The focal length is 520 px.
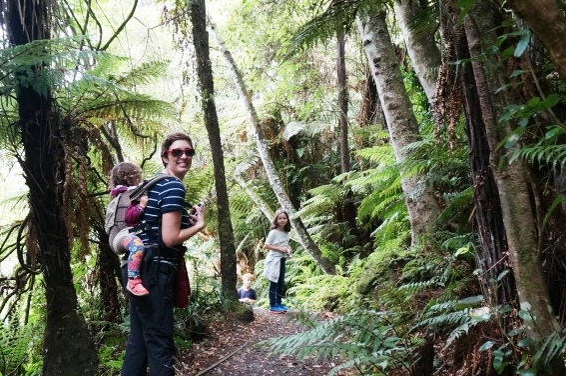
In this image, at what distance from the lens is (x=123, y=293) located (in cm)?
572

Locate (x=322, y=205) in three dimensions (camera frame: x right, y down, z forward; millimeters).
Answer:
(827, 397, 10842)

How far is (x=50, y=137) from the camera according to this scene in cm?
416

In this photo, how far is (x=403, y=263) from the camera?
233 inches

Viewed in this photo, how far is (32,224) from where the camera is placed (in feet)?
13.6

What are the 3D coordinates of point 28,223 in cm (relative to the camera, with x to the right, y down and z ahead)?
(-214, 31, 427)

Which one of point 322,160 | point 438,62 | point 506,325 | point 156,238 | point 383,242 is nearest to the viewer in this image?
point 506,325

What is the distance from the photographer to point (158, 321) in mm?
3496

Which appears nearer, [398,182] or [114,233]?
[114,233]

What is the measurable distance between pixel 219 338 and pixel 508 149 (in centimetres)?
488

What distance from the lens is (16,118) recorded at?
438 centimetres

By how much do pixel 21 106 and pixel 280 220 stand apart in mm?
5214

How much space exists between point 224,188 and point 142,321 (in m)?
4.12

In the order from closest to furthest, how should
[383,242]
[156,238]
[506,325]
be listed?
[506,325]
[156,238]
[383,242]

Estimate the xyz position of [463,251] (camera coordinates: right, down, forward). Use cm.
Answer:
(118, 42, 337)

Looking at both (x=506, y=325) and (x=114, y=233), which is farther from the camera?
(x=114, y=233)

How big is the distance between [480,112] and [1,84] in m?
3.24

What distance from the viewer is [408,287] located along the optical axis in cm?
375

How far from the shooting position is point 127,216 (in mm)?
3673

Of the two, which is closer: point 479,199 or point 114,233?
point 479,199

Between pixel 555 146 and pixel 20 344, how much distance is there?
15.9 feet

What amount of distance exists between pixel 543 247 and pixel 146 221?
2.50m

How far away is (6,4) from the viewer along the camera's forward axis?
402 centimetres
